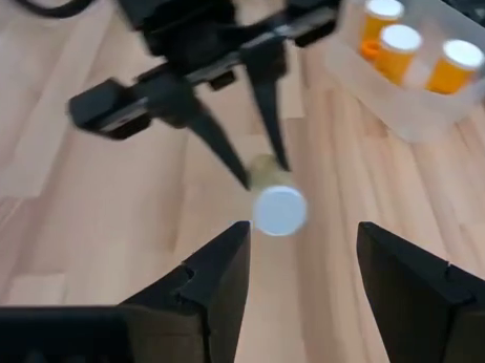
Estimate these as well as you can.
Depth reading at the white cap @ <279, 209>? Reply in plain English.
Answer: It's about 6.7 inches away.
Is the white cap @ <279, 209>'s width under 0.6 inches? Write 1 for yes and 0 for no.
Answer: 0
